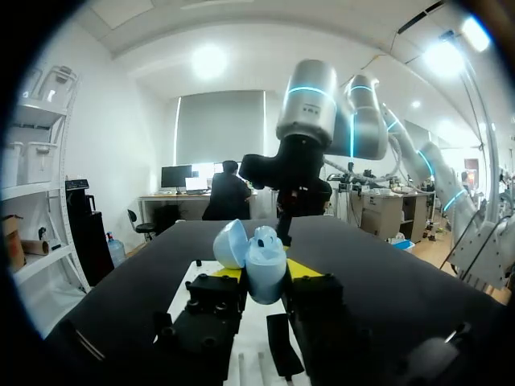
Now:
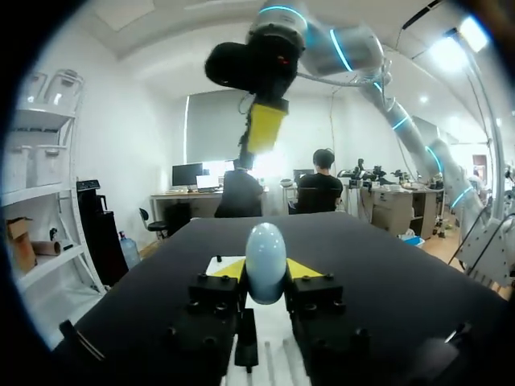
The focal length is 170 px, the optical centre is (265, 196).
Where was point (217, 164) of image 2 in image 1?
[206, 166]
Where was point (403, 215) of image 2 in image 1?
[393, 218]
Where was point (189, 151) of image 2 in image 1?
[179, 153]
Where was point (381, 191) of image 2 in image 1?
[370, 195]
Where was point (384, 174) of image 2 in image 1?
[374, 177]
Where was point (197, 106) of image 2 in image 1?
[188, 107]
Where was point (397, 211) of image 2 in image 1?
[386, 215]
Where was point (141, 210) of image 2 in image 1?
[129, 211]
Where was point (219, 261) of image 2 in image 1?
[199, 265]
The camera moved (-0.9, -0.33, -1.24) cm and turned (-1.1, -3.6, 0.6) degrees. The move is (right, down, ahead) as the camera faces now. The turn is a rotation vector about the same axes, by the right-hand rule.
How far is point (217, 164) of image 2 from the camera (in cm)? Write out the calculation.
Same point in image 1: (206, 166)
Lens distortion: small
With the camera's turn undone = (206, 166) rotated by (1.1, 3.6, -0.6) degrees = (217, 164)
Shift in x = 217 - 217 = 0 px, too small to triangulate
Depth ~ 249.9 cm
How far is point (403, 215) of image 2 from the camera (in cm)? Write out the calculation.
Same point in image 1: (393, 218)
Lens distortion: too large to triangulate
Depth ~ 132.3 cm
